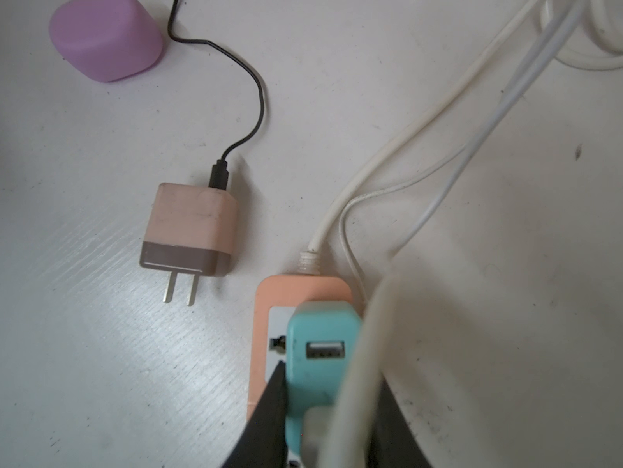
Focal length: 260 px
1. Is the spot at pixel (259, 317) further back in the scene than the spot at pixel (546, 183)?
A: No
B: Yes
A
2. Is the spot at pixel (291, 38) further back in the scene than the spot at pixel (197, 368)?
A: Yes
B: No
A
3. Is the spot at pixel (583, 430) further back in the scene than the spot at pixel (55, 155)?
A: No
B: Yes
A
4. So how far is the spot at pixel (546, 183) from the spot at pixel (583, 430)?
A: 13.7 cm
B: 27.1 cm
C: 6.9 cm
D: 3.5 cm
A
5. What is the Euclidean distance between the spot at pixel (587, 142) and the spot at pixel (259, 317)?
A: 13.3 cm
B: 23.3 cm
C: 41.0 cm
B
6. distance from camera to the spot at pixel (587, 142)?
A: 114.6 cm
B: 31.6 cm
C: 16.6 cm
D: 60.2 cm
C
